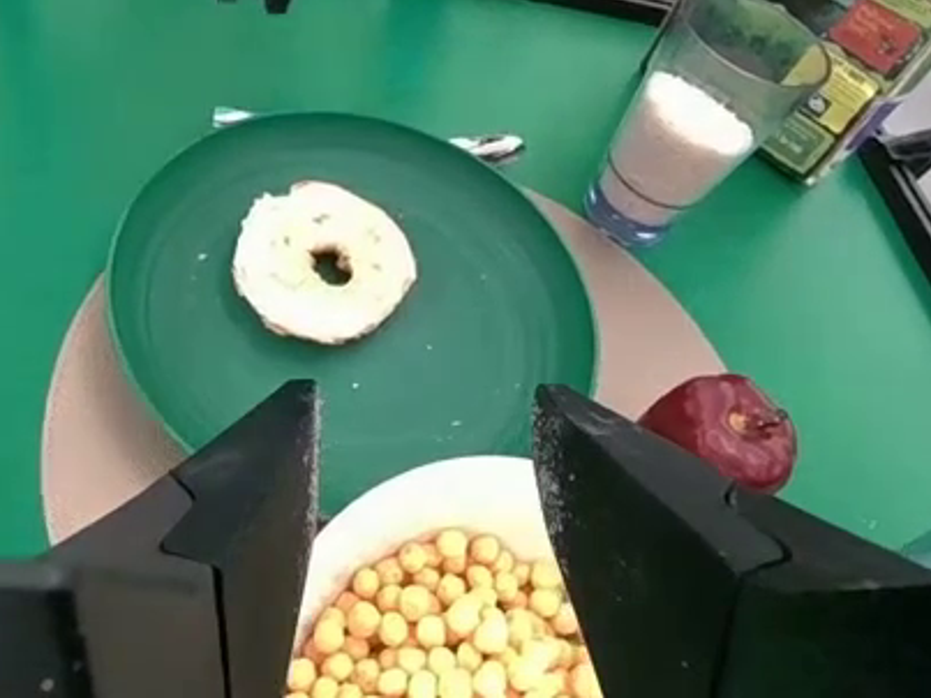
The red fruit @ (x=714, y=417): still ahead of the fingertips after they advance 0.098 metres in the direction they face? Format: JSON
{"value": true}
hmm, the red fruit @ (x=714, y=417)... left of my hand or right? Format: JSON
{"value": "right"}
